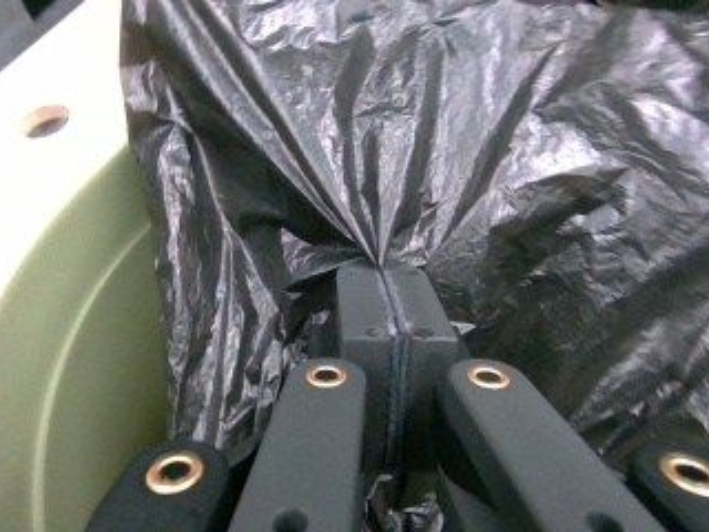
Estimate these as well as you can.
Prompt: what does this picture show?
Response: it shows a black gripper holding a crinkled black plastic bag next to a pale green curved surface.

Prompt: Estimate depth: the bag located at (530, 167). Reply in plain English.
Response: Roughly 0.130 m.

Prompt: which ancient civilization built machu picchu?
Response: the inca built it, in the 15th century.

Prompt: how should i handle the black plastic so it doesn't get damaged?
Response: hold it firmly but pull slowly, since thin plastic like that can stretch or tear.

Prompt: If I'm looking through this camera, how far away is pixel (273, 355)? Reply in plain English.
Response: It's 0.112 m away.

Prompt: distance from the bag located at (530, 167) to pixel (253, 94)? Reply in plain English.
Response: About 0.078 m apart.

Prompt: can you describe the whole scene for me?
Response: a dark gripper is pinching a shiny black plastic bag, pulling it into folds that fan out from the jaws. on the left there's a pale green, curved surface with a lighter, brightly lit area above it that has a round hole in it. the gripper's linkages have copper-coloured rings at their joints.

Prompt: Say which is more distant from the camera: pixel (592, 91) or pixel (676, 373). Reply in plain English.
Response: It would be pixel (592, 91).

